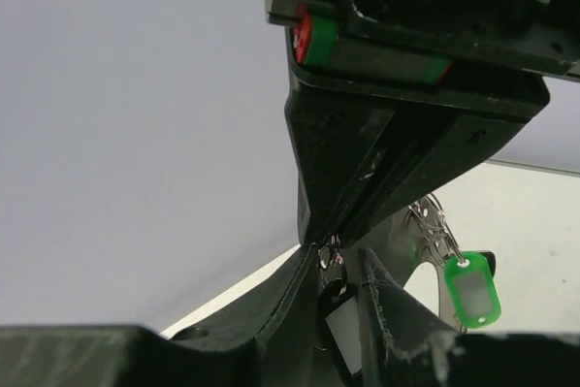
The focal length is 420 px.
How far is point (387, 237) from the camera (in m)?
0.172
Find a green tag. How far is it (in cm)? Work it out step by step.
Position in the image: (469, 278)
Edge pixels: (451, 296), (493, 282)
Size in the image = sqrt((493 - 451)^2 + (296 - 282)^2) = 44 px
Physical size: about 2.1 cm
Depth = focal length * physical size / size in the image = 420 * 2.1 / 44 = 20.0 cm
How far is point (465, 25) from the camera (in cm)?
7.7
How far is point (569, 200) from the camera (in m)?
0.610
